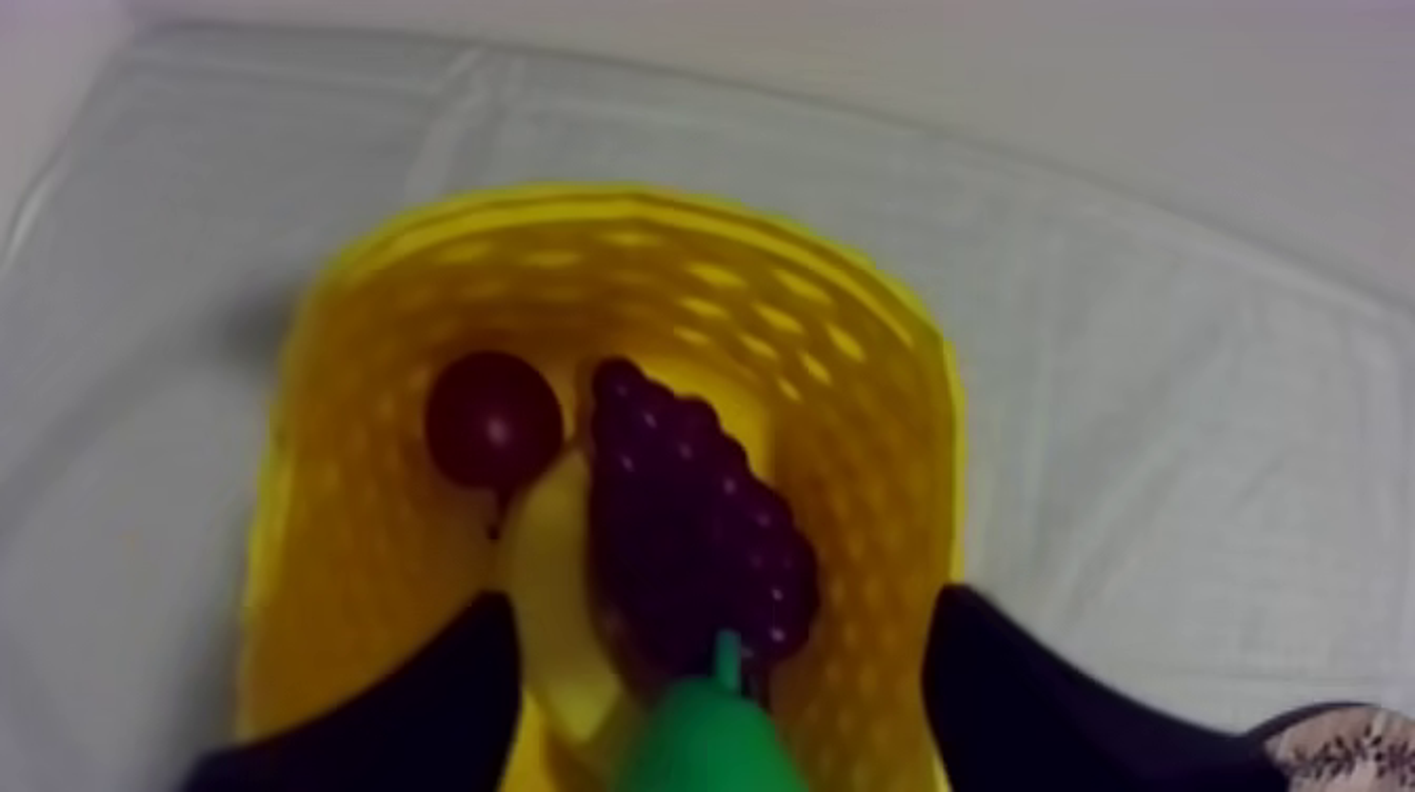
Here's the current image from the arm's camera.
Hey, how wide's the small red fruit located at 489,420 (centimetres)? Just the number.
5.2
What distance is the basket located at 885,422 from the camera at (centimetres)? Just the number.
25.2
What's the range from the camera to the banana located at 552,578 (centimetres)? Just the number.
27.8
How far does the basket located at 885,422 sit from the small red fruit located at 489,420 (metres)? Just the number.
0.139
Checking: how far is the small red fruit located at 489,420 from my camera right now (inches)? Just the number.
11.3
